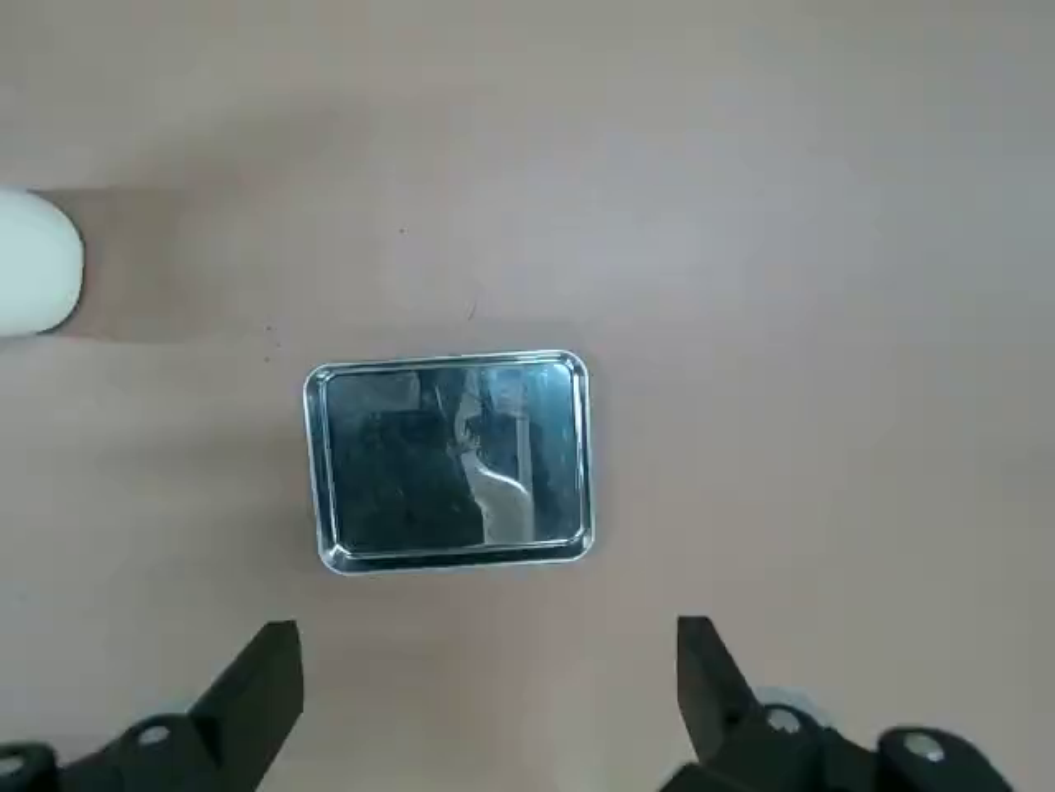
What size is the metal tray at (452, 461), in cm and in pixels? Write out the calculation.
Actual span ≈ 26.8 cm
Edge pixels: (311, 470), (590, 453)
Apparent span = √((590 - 311)² + (470 - 453)²) = 280 px
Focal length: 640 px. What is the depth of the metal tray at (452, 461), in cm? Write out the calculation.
Distance from the camera = focal length × actual span / apparent span = 640 × 26.8 / 280 = 61.3 cm
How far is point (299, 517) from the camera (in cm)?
62.4
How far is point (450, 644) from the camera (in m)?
0.644
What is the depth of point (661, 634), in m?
0.647
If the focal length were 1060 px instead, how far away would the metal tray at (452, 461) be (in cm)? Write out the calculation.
Distance from the camera = focal length × actual span / apparent span = 1060 × 26.8 / 280 = 101.5 cm
